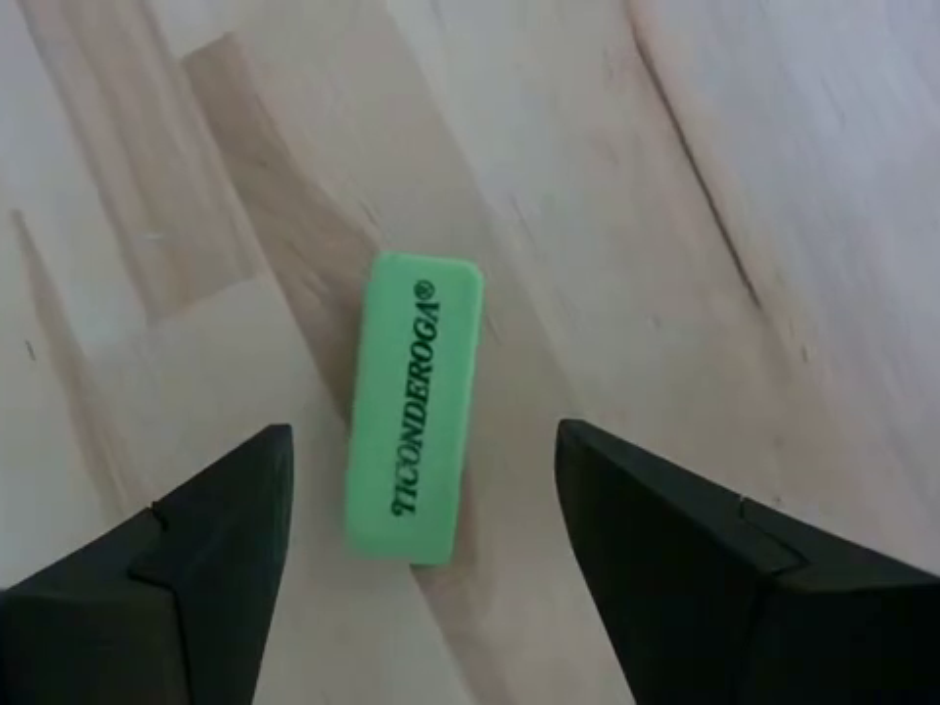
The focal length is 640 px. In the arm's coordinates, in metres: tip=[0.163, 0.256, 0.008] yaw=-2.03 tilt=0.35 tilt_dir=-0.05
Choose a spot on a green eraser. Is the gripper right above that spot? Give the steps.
Green eraser: at (425, 290)
Going straight down, the gripper lands at: (438, 450)
Gap right in the picture ≈ -0.003 m
Gap up in the picture ≈ 0.029 m
Picture right, in the arm's axes = (cos(yaw), sin(yaw)) = (cos(-2.03), sin(-2.03)) = (-0.443, -0.896)
Picture up, in the arm's axes = (-sin(yaw), cos(yaw)) = (0.896, -0.443)
Move = gap right · picture right + gap up · picture up = -0.003 · (-0.443, -0.896) + 0.029 · (0.896, -0.443) = (0.027, -0.010) m
New position = tip + move = (0.163, 0.256) + (0.027, -0.010) = (0.190, 0.246) m
Length of the move = √(0.027² + (-0.010)²) = 0.029 m
Lined up (within 0.02 m)? 0.029 ≥ 0.02, so no
